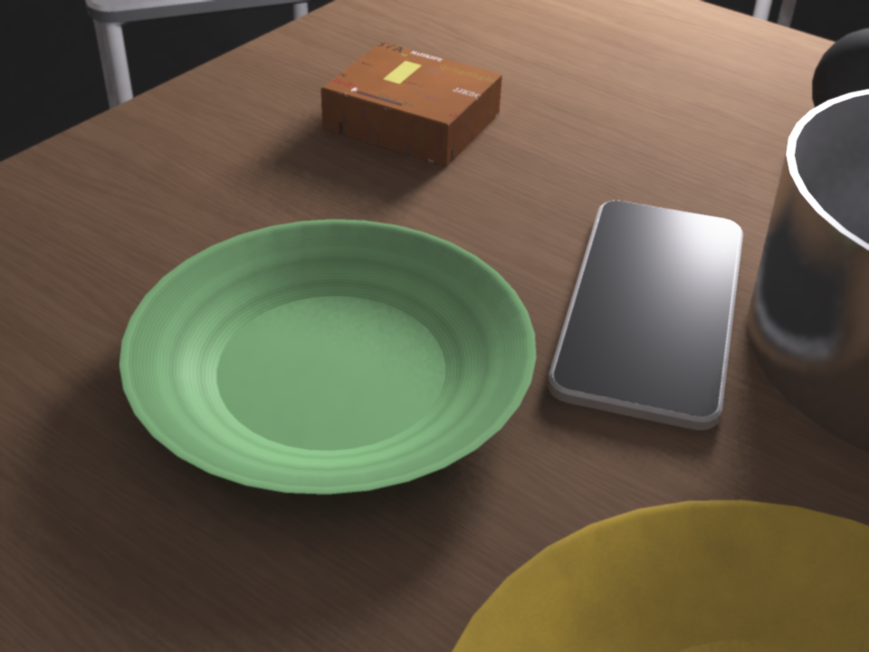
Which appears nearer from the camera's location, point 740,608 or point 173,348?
point 740,608

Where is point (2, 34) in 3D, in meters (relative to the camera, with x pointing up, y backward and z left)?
(0.682, -2.585, 1.013)

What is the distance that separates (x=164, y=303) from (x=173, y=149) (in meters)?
0.169

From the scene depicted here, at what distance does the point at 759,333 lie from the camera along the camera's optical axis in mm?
514

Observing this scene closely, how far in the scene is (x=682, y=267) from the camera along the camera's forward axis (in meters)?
0.560

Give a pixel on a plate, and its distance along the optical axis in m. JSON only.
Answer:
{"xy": [328, 356], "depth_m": 0.508}

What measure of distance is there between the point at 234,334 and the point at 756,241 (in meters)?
0.282

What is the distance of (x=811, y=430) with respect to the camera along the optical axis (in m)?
0.485

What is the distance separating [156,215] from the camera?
0.597 metres

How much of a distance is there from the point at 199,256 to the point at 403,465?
164mm

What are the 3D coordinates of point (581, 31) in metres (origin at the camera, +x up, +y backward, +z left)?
(0.210, -0.784, -0.105)

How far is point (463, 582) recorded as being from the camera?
418mm

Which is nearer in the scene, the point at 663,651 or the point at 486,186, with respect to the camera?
the point at 663,651

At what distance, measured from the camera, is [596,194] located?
0.625 m

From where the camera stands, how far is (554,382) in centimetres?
49.3

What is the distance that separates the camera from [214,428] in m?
0.463

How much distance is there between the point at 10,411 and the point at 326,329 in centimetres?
14.5

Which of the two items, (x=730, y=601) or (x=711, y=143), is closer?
(x=730, y=601)
